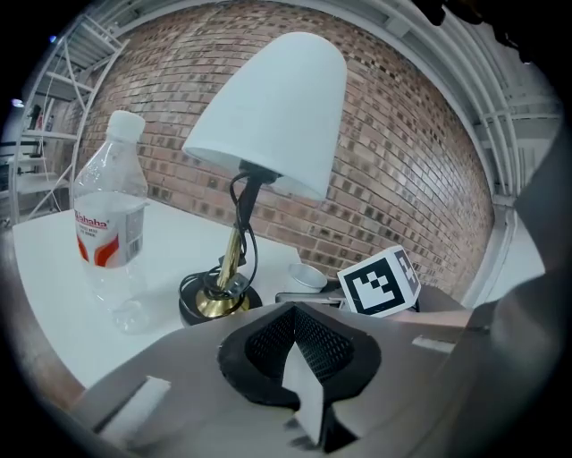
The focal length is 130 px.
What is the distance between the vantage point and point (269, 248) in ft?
1.672

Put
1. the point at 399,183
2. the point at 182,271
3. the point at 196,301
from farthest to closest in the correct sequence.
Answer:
the point at 399,183, the point at 182,271, the point at 196,301

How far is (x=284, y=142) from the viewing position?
3.12 inches

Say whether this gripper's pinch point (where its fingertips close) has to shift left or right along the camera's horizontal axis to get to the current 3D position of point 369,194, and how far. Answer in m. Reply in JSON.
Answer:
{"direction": "right", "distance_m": 0.378}

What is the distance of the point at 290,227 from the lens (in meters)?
0.592

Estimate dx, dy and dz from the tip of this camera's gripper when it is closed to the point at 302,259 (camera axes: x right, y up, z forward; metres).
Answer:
(0.054, -0.087, 0.527)

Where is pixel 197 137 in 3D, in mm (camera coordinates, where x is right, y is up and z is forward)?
(-66, 67, 74)

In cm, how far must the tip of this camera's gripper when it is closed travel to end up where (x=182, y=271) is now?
25.5

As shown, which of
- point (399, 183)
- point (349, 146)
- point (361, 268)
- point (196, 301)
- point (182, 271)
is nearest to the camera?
point (361, 268)

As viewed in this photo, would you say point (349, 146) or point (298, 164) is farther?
point (349, 146)

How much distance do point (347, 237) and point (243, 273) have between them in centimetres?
51.4

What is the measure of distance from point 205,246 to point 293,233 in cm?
36.4

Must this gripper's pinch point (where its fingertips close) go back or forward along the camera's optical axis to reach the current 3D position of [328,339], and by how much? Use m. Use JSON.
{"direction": "back", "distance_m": 0.045}

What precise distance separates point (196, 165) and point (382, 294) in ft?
2.325

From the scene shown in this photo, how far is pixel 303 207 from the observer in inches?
22.60

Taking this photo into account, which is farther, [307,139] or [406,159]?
[406,159]

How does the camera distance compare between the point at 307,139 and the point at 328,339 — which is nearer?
the point at 328,339

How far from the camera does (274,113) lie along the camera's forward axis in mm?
73

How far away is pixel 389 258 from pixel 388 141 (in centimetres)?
74.6

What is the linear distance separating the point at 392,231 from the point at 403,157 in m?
0.413

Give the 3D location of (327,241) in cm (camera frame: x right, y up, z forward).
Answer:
(18.0, -4.9, 62.5)

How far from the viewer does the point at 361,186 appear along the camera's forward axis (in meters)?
0.572

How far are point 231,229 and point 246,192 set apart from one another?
17.63 inches

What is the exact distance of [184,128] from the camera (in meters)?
0.426

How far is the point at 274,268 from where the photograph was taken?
382 millimetres

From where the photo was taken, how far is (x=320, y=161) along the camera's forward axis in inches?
3.93

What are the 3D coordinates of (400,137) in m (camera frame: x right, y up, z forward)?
(0.602, 0.507, 0.516)
